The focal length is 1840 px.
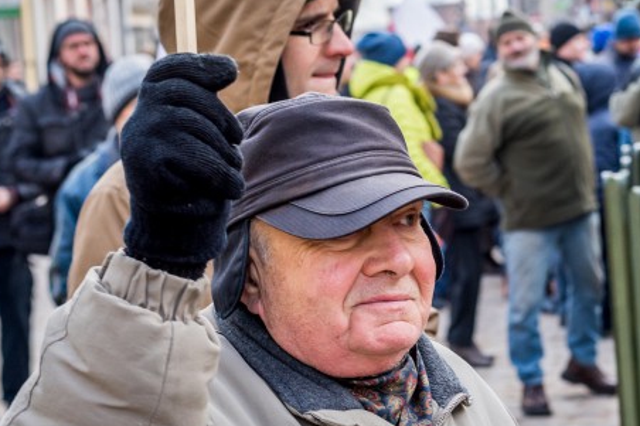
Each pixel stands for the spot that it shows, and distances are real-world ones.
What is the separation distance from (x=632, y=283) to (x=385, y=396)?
2991 millimetres

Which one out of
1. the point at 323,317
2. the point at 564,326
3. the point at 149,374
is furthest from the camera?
the point at 564,326

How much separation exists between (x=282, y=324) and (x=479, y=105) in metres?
7.32

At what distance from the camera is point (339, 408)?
8.12ft

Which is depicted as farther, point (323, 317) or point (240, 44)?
point (240, 44)

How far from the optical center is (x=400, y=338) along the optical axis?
251cm

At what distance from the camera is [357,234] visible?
2.54 metres

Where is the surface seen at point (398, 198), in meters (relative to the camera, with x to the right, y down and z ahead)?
(0.11, -0.02, 2.47)

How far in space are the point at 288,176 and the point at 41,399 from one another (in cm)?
54

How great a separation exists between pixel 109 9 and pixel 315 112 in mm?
55585

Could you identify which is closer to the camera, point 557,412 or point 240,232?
point 240,232

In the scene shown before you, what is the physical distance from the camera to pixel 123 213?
12.7ft

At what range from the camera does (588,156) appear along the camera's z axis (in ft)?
31.9

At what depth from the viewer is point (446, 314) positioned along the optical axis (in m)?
13.5

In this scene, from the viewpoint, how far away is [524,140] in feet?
31.4

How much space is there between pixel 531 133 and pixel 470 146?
0.33m

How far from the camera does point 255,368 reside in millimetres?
2529

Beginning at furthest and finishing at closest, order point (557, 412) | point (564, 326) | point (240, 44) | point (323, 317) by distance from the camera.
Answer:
point (564, 326) → point (557, 412) → point (240, 44) → point (323, 317)

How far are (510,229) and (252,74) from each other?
610 cm

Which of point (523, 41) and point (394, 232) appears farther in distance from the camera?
point (523, 41)

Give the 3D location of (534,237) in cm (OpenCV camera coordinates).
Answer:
(112, 13, 958)

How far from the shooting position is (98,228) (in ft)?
12.8

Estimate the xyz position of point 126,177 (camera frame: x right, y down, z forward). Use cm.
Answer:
(-23, -4, 216)
